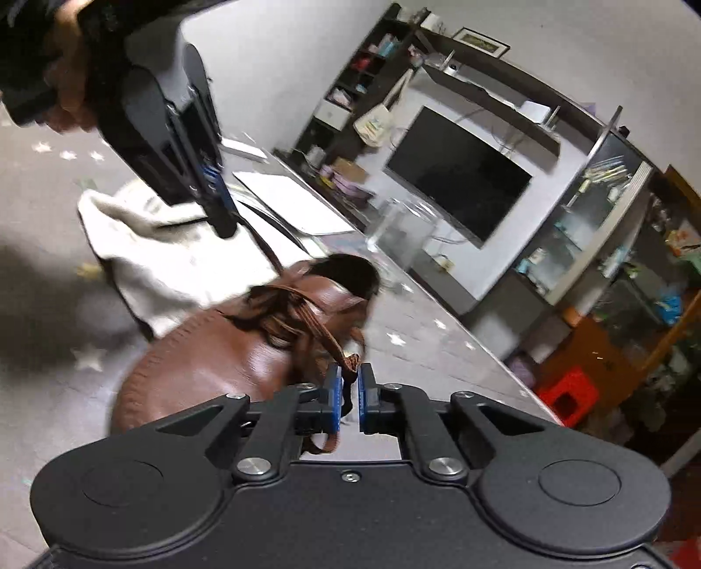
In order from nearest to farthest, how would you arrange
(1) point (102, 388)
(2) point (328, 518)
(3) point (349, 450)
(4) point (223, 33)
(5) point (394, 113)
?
1. (2) point (328, 518)
2. (1) point (102, 388)
3. (3) point (349, 450)
4. (4) point (223, 33)
5. (5) point (394, 113)

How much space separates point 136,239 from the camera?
22.1 cm

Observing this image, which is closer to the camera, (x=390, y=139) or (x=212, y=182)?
(x=212, y=182)

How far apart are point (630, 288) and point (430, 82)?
6.919 feet

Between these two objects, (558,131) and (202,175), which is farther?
(558,131)

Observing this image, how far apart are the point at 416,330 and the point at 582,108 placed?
2091mm

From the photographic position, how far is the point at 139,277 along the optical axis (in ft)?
0.649

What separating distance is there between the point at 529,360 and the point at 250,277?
2.132m

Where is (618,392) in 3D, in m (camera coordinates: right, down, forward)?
(1.865, 0.720, 1.615)

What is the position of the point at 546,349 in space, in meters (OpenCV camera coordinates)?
(1.334, 0.412, 1.917)

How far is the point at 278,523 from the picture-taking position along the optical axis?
0.039 metres

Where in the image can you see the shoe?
(210, 363)

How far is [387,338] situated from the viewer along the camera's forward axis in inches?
12.59

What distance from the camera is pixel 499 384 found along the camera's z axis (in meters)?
0.388

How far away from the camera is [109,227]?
0.209 m

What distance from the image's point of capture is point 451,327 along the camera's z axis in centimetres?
43.6

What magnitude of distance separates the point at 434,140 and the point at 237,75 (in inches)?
57.60

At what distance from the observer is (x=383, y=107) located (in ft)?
7.461
